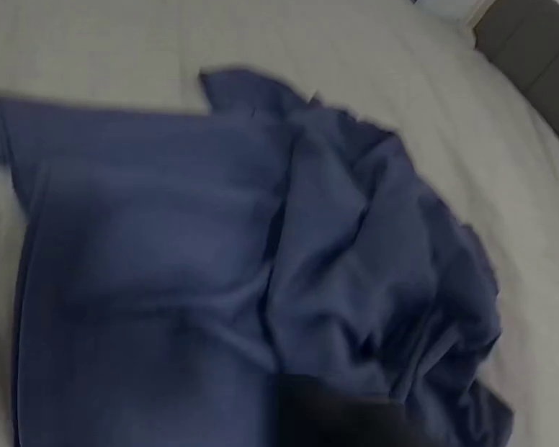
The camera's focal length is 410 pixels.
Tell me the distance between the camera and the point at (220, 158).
About 9.5 inches.
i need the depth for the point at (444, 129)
About 20.5 inches.
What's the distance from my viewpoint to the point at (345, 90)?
About 16.5 inches.
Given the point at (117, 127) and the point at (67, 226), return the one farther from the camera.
The point at (117, 127).
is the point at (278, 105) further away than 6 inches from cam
Yes.
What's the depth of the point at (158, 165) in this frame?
About 8.4 inches.
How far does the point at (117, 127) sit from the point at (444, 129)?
About 17.5 inches.
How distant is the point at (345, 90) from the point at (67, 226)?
About 13.2 inches.
